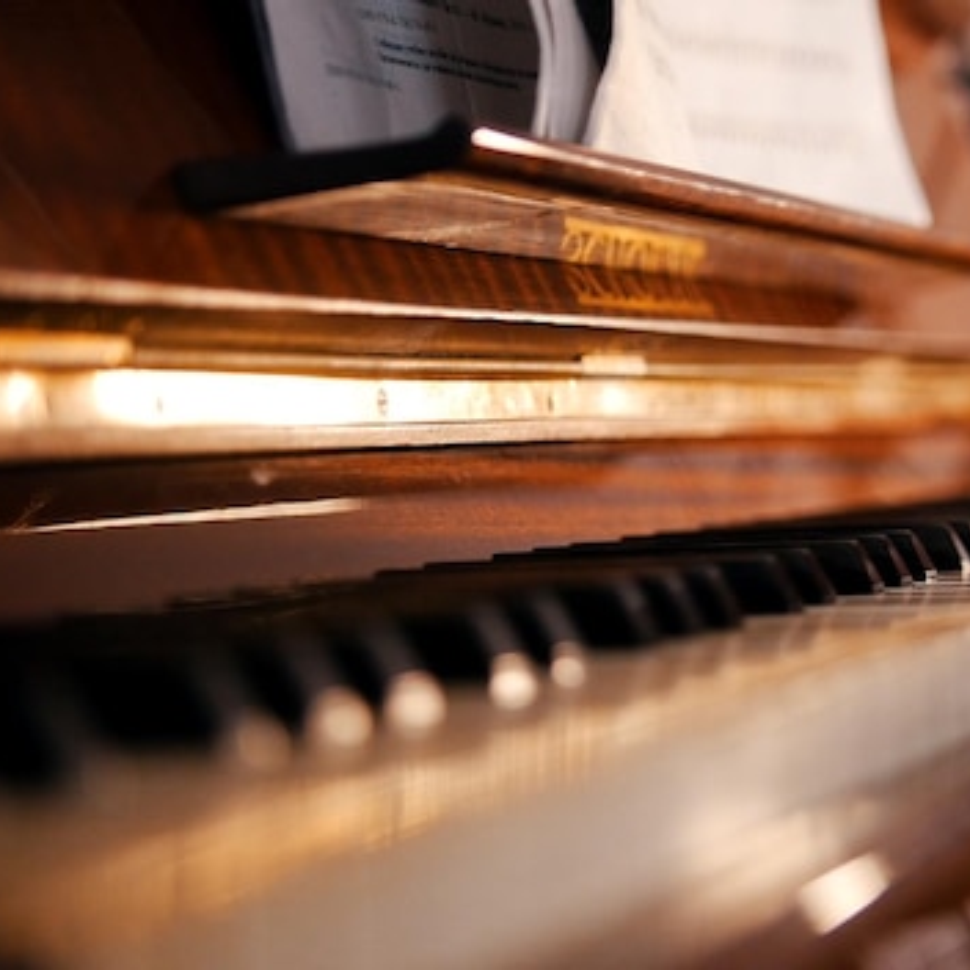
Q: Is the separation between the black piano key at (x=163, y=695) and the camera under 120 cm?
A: yep
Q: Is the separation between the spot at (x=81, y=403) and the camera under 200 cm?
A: yep
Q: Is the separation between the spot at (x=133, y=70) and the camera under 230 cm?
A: yep
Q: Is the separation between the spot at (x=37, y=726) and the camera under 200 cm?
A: yep
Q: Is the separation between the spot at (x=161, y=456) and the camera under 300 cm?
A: yep
